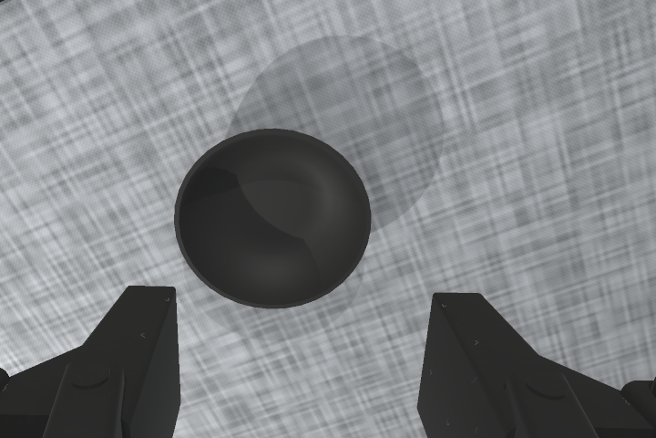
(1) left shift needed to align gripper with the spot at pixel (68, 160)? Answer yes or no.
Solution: yes
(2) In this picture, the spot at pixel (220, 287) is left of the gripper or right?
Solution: left
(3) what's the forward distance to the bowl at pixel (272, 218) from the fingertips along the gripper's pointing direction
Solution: 26.5 centimeters
